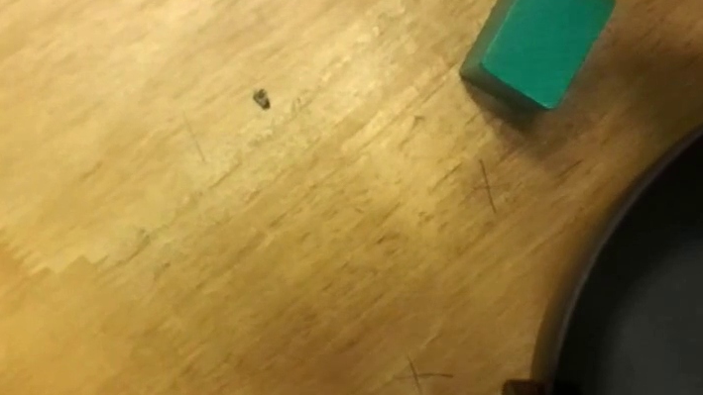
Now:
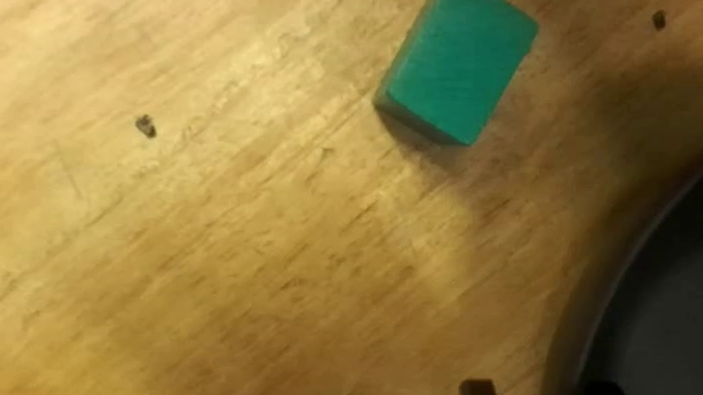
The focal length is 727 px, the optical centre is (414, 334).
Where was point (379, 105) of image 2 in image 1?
[465, 76]
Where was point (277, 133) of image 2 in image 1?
[374, 103]
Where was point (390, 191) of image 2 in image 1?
[473, 154]
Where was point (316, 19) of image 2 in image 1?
[410, 0]
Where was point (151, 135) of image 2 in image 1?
[265, 106]
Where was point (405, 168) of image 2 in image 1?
[487, 133]
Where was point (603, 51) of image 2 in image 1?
[669, 23]
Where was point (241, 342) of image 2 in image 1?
[340, 290]
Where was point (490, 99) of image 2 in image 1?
[570, 67]
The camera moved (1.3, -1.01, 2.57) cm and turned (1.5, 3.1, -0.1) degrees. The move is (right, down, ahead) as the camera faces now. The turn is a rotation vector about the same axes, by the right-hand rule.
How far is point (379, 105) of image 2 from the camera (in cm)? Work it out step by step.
In image 1: (465, 76)
Lens distortion: small
Without the rotation = (465, 76) rotated by (-1.5, -3.1, 0.1) degrees = (426, 98)
Shift in x = 426 − 379 = 47 px
Pixels from centre = 426 − 414 = 12 px
Depth = (focal length × move right − pixels from centre × move ahead) ÷ shift = (727 × 1.3 − 12 × 2.57) ÷ 47 = (945.1 − 30.84) ÷ 47 = 914.26 ÷ 47 = 19.5 cm
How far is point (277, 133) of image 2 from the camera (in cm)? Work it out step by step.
In image 1: (374, 103)
Lens distortion: small
Without the rotation = (374, 103) rotated by (-1.5, -3.1, 0.1) degrees = (335, 123)
Shift in x = 335 − 277 = 58 px
Pixels from centre = 335 − 414 = -79 px
Depth = (focal length × move right − pixels from centre × move ahead) ÷ shift = (727 × 1.3 − (-79) × 2.57) ÷ 58 = (945.1 − (-203.03)) ÷ 58 = 1148.13 ÷ 58 = 19.8 cm
